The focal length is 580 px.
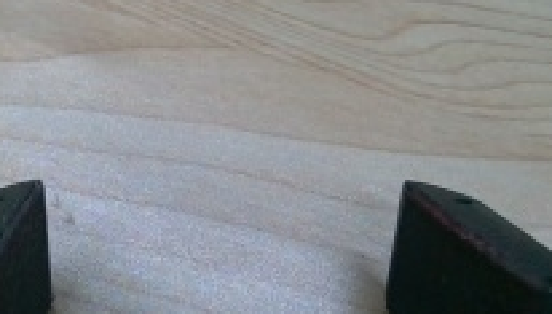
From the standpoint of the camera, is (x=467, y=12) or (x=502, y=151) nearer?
(x=502, y=151)

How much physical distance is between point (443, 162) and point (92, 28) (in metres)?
0.083

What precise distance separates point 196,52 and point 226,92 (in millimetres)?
13

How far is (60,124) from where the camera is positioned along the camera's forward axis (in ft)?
0.385

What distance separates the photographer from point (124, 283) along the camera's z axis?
101 mm

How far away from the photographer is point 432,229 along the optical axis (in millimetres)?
84

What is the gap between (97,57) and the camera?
129mm

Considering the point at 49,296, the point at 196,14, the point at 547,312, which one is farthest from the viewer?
the point at 196,14

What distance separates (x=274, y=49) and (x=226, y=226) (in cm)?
4.7

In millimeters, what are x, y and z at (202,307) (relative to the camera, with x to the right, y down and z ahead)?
(-13, 27, 101)

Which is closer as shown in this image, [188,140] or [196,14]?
[188,140]

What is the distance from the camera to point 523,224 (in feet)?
0.400

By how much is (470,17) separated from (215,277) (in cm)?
9.3

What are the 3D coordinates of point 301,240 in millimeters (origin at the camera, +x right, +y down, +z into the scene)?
(4, 16, 112)

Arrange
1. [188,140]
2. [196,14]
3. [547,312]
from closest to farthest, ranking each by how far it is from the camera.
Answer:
[547,312] → [188,140] → [196,14]

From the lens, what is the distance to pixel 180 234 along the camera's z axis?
0.356 feet

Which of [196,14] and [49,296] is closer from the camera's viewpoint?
[49,296]

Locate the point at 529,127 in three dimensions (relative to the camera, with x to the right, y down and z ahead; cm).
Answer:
(5.3, -0.6, 13.6)

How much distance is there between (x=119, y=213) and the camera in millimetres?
109

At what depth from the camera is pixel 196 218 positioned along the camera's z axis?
4.37 inches

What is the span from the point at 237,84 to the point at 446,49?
0.050 m

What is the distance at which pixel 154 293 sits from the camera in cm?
10.1

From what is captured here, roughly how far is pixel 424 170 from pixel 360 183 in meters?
0.014
